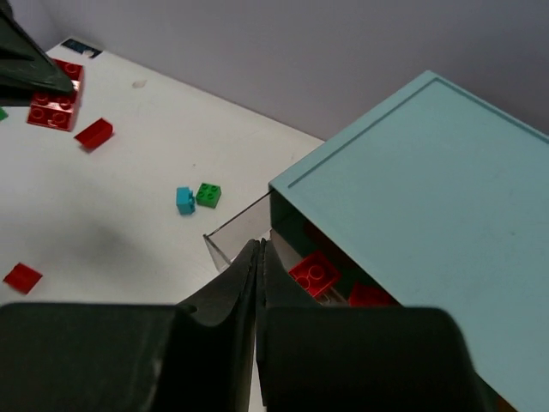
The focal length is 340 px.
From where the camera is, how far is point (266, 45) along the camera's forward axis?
0.535m

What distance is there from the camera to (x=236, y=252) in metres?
0.322

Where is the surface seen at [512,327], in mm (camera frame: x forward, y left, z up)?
(223, -160, -78)

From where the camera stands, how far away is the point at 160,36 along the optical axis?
0.645m

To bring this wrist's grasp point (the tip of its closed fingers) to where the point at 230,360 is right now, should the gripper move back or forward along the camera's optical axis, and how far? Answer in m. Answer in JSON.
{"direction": "back", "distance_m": 0.095}

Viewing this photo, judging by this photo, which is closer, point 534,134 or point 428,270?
point 428,270

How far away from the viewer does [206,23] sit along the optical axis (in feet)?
1.854

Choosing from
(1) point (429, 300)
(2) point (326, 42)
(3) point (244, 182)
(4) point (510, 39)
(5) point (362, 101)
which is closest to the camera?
(1) point (429, 300)

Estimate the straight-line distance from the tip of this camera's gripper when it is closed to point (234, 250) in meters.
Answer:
0.171

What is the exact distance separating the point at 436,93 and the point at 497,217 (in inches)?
5.90

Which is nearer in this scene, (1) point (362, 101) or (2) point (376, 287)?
(2) point (376, 287)

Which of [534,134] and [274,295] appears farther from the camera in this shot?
[534,134]

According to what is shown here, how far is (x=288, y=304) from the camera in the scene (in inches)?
3.17

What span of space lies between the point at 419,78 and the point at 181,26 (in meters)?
0.447

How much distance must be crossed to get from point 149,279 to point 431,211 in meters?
0.385

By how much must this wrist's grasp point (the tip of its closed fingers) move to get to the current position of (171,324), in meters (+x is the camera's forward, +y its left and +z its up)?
(-0.115, 0.004, 0.005)

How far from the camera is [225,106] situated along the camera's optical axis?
674 millimetres

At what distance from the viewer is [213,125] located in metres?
0.645

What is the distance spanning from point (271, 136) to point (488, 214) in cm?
42.8

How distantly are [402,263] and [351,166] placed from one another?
96 mm

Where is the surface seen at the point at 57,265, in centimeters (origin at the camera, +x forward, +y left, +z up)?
(49.3, 32.2, -8.1)

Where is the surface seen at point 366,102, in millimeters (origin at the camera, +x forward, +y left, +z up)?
(519, -142, 168)

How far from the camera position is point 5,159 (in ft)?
1.975

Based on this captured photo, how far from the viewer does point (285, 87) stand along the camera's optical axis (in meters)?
0.580

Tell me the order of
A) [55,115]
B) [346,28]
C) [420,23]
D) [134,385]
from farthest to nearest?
[346,28] > [420,23] > [55,115] > [134,385]

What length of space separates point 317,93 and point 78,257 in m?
0.454

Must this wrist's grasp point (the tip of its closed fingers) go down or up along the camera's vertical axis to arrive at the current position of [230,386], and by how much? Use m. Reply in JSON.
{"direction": "down", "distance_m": 0.017}
